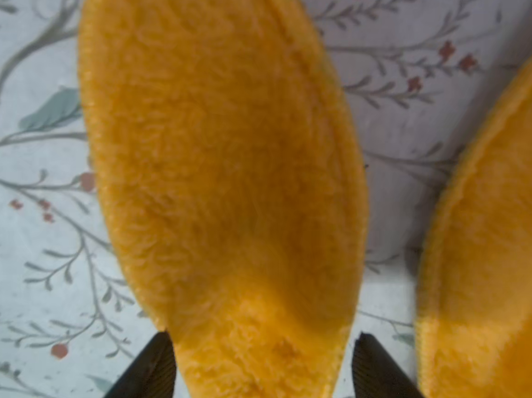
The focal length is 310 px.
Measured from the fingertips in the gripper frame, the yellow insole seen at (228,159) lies 1 cm to the left, 5 cm up and 2 cm forward.
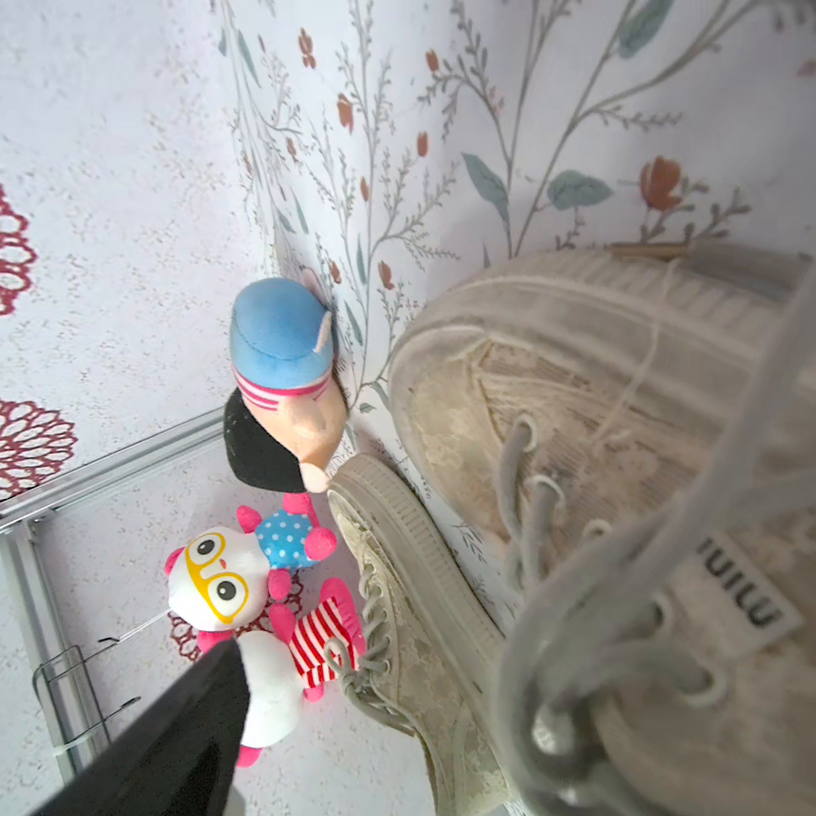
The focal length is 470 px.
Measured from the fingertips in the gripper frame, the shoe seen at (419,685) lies 1 cm to the left, 20 cm down and 13 cm forward.
